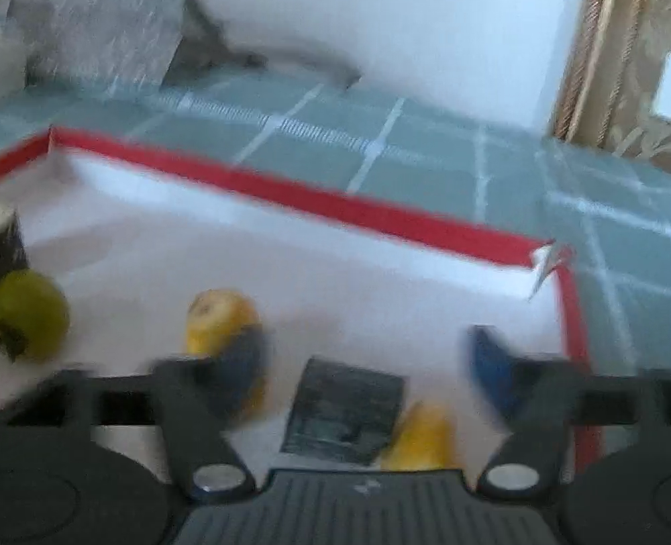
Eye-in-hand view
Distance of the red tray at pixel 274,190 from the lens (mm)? 270 mm
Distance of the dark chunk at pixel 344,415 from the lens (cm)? 15.6 cm
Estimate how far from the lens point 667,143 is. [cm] 55.3 cm
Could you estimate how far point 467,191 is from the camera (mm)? 369 mm
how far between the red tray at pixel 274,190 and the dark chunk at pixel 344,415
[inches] 5.9 in
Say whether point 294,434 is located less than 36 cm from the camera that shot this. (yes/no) yes
